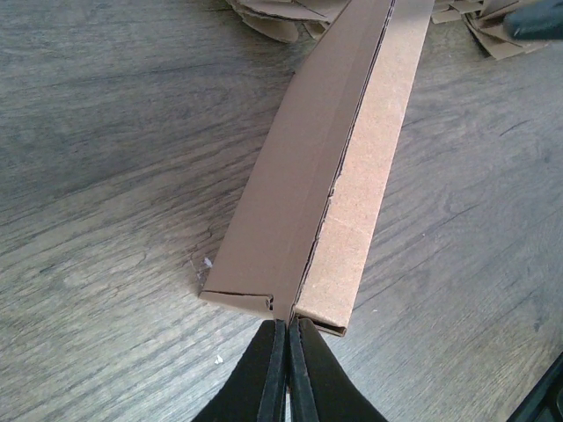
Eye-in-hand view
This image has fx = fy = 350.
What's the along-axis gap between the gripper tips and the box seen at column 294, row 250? 3.6 cm
